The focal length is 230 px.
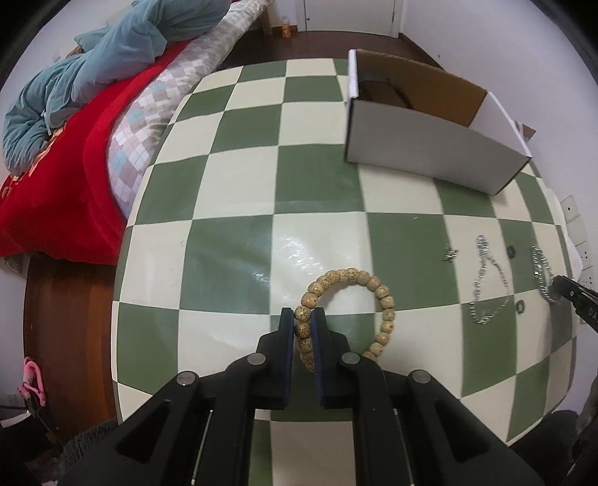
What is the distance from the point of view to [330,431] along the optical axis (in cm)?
12.7

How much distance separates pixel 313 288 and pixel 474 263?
0.15 metres

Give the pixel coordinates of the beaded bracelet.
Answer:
(350, 310)

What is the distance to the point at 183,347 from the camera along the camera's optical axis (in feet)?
0.50

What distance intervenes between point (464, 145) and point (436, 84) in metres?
0.12

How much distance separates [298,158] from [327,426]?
0.743 feet

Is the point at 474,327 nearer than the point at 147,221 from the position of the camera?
Yes

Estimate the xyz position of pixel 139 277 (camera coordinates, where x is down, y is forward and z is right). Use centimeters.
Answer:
(2.2, 17.2, -14.9)

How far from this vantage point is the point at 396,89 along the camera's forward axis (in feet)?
0.58

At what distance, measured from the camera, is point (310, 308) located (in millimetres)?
133

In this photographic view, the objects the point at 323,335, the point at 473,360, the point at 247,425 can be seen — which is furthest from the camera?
the point at 473,360

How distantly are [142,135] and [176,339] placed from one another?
11.41 inches

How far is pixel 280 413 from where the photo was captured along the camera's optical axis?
0.438 ft

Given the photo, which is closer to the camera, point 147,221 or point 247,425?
point 247,425

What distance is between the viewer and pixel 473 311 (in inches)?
5.76

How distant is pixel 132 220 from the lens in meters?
0.19

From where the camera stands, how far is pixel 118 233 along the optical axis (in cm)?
30.4

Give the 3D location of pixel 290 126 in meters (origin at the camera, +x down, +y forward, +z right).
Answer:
(-0.138, 0.220, -0.011)
